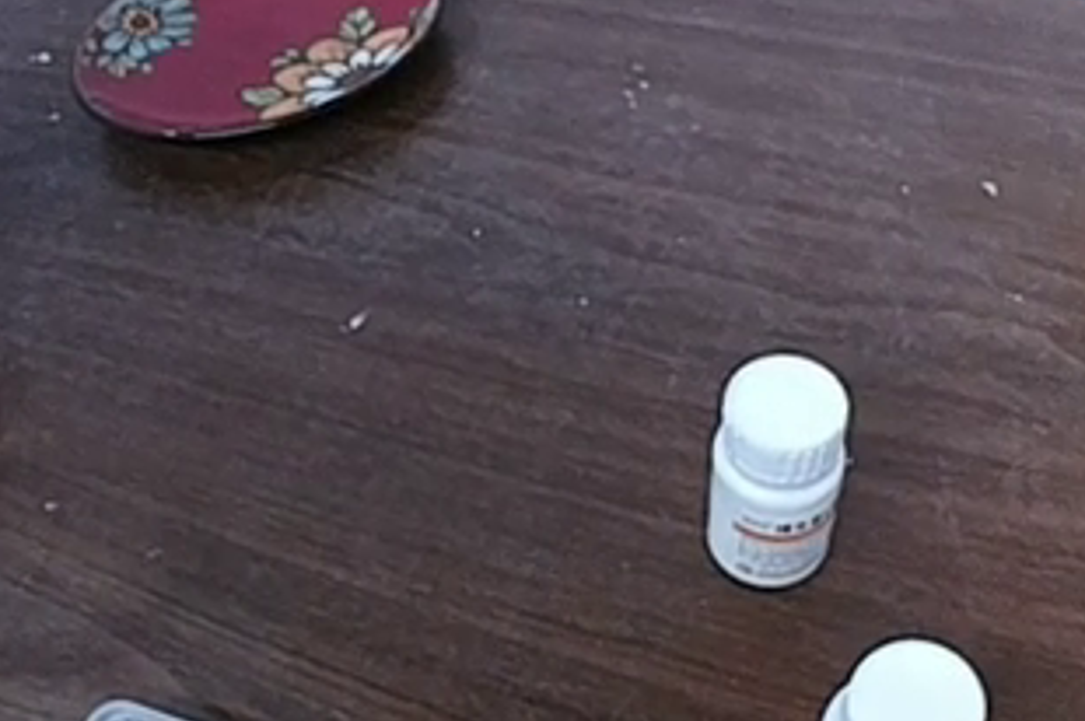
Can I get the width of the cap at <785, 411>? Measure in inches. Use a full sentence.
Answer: The span of the cap at <785, 411> from edge to edge is 1.1 inches.
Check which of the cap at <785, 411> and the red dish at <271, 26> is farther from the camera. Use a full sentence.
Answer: Seen from the camera, of the cap at <785, 411> and the red dish at <271, 26> the further one is the red dish.
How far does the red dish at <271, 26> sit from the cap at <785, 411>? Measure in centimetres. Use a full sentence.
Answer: The distance separating the cap at <785, 411> and the red dish at <271, 26> is roughly 31.9 centimetres.
